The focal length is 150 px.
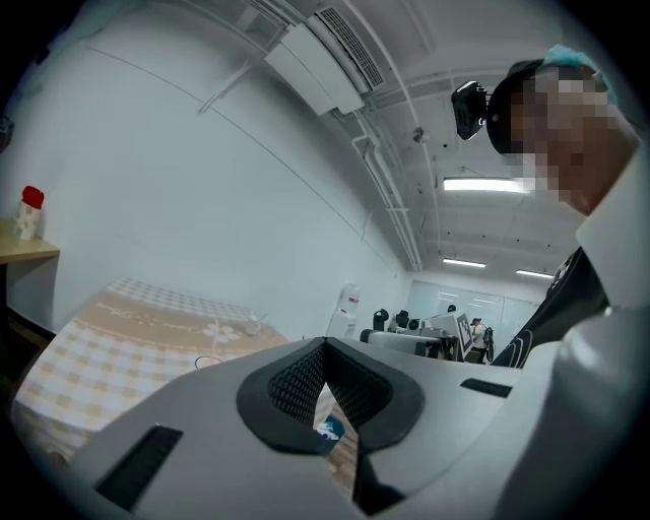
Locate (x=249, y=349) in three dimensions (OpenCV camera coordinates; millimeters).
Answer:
(-326, 385, 567)

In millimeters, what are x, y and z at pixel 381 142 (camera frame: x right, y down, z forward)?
(628, -1319, 1407)

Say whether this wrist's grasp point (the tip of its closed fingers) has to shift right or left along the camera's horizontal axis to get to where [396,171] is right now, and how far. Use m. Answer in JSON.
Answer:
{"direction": "right", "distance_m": 0.949}

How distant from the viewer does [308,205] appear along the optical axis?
149.2cm

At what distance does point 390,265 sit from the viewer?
3.348 metres

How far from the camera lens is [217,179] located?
0.868 metres

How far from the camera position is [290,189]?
52.00 inches

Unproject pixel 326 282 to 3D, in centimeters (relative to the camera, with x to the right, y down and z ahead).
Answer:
(1.8, 27.2, 184.9)

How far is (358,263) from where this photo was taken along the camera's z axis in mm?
2311

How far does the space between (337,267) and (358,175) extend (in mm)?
1376

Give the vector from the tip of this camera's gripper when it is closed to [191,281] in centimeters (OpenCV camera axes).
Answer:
(-91.3, 9.1, 73.2)

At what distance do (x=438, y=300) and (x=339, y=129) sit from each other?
178.04 inches

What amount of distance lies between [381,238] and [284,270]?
81.67 inches

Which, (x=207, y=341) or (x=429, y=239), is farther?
(x=429, y=239)

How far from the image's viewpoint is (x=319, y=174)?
5.018ft

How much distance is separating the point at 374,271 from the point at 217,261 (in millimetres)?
2461

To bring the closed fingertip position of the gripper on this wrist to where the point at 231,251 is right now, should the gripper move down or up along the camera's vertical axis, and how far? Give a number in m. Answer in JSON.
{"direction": "up", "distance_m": 0.122}

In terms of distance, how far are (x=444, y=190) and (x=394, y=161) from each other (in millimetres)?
1274

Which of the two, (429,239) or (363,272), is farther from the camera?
(429,239)

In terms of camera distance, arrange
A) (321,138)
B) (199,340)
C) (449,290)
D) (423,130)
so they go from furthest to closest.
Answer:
(449,290) → (321,138) → (423,130) → (199,340)

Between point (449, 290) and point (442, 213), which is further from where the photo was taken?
point (449, 290)

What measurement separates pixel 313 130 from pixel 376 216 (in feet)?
5.587

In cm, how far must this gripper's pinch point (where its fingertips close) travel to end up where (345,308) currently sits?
198.4

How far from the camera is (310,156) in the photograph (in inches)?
55.30

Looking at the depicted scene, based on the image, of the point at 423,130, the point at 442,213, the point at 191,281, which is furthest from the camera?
the point at 442,213

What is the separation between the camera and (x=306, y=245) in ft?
5.063

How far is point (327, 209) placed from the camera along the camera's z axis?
1.690 meters
